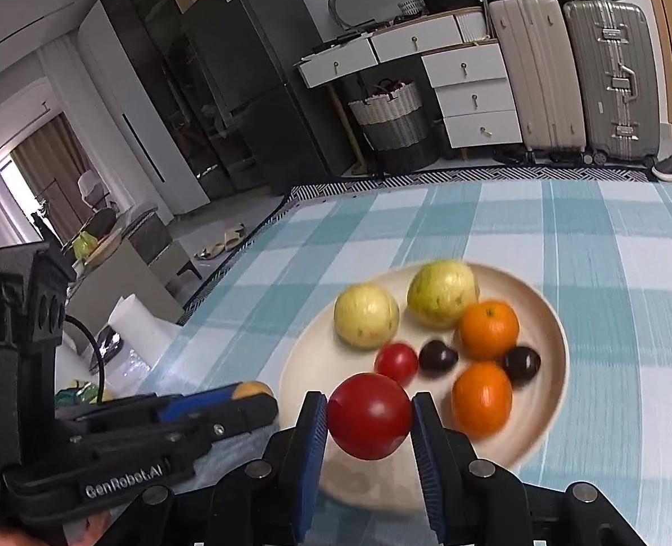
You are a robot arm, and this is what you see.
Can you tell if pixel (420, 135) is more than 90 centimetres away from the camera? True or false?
True
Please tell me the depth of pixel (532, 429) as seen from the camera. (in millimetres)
Somewhere near 153 millimetres.
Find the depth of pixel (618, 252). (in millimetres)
I'd estimate 230 millimetres.
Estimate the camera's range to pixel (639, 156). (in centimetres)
Roughly 99.2 centimetres from the viewpoint.
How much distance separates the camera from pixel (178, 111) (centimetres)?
It's roughly 233.8 centimetres from the lens.
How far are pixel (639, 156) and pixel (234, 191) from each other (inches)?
approx 107.0 inches
